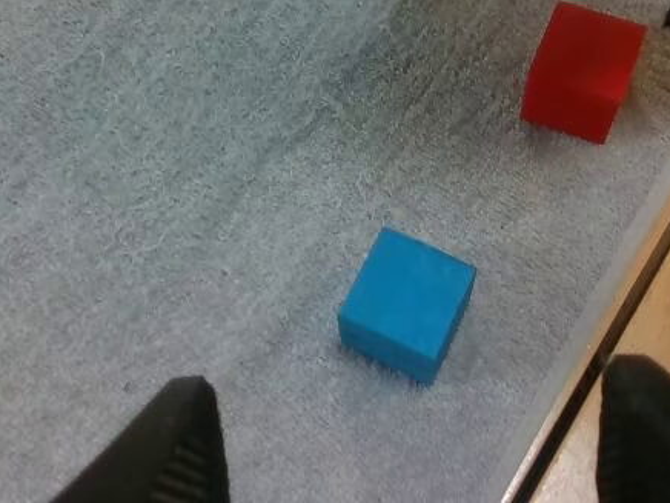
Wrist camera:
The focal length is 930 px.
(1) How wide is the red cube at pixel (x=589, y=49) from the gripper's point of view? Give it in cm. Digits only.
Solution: 3.9
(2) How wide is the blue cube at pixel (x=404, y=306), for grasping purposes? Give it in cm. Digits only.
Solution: 4.1
